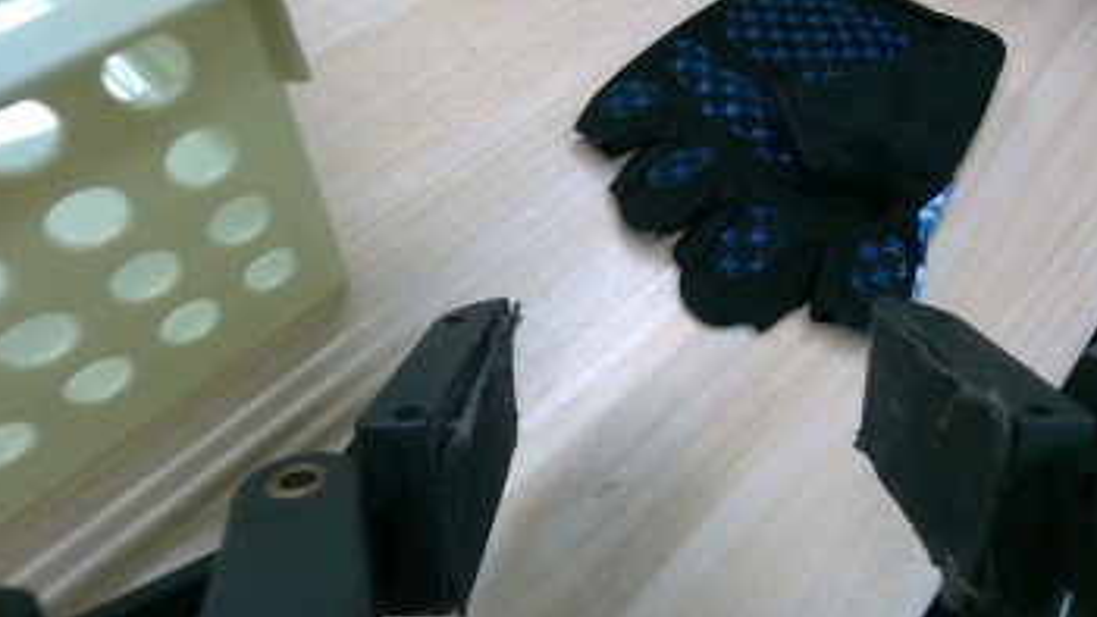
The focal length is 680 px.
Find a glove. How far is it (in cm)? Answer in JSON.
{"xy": [794, 114], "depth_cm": 16.2}
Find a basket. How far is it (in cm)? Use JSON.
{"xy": [158, 255], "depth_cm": 9.8}
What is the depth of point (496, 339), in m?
0.089
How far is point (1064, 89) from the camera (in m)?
0.208
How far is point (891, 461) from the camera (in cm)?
8.9
